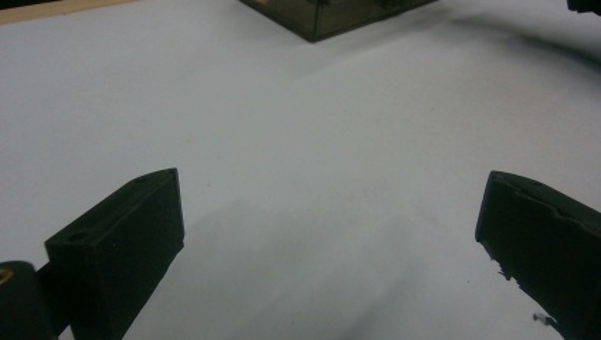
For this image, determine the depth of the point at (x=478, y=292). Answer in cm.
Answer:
Somewhere near 14.2 cm.
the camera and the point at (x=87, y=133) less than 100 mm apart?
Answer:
No
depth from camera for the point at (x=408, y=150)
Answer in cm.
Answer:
The camera is 20.3 cm from the point at (x=408, y=150).
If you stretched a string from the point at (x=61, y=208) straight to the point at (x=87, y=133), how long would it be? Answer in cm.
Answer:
~5.7 cm
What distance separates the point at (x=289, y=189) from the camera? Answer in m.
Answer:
I'd estimate 0.174 m.
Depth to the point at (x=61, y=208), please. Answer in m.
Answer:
It's 0.155 m away.
